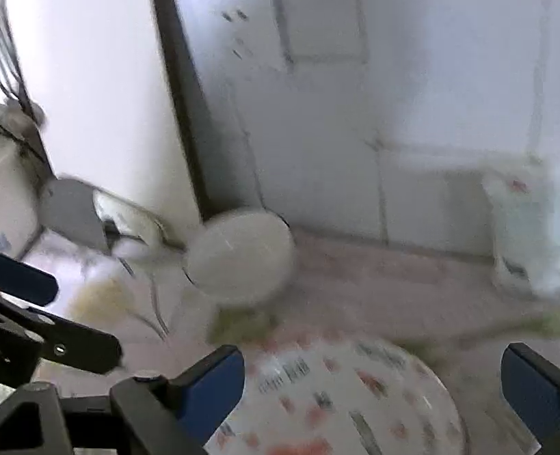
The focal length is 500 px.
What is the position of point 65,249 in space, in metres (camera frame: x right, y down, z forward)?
(-0.309, 0.030, 0.686)

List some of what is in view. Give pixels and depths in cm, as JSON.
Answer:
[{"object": "white bag", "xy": [543, 230], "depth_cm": 41.5}, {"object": "plate", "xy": [351, 428], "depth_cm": 38.8}, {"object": "bowl", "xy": [241, 254], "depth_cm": 56.0}]

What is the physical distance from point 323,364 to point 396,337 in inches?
3.43

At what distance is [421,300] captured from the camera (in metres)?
0.496

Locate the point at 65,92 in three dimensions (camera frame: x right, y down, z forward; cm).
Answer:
(-27.1, -16.5, 58.0)

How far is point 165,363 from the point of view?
50.8 centimetres

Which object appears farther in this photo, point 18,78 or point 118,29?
point 18,78

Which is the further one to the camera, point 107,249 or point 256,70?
point 107,249

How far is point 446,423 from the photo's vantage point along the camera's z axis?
0.351m

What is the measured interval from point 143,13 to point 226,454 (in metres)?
0.410

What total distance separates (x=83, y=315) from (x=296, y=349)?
0.301m

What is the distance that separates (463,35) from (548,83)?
0.267 ft

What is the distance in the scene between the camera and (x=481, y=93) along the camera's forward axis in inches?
15.74

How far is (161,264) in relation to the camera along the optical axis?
62.1cm

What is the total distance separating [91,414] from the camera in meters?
0.087

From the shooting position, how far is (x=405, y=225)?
541mm

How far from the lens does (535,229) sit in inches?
16.42

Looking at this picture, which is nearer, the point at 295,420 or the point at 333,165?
the point at 295,420
